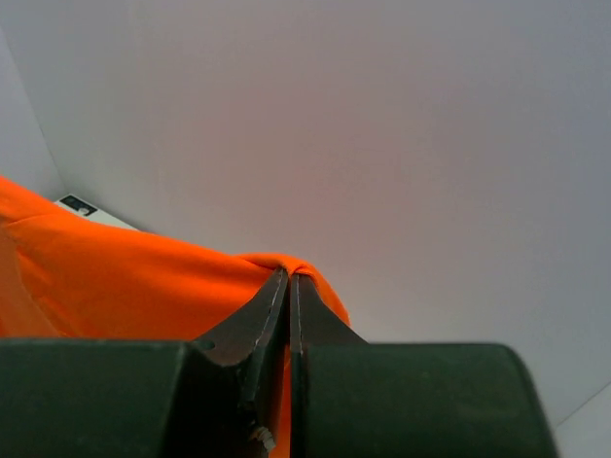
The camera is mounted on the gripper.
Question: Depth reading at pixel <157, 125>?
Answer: About 0.695 meters.

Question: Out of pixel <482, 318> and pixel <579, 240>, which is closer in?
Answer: Pixel <579, 240>.

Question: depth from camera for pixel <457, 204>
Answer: About 0.487 meters.

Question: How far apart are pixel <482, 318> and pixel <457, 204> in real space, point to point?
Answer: About 0.190 meters.

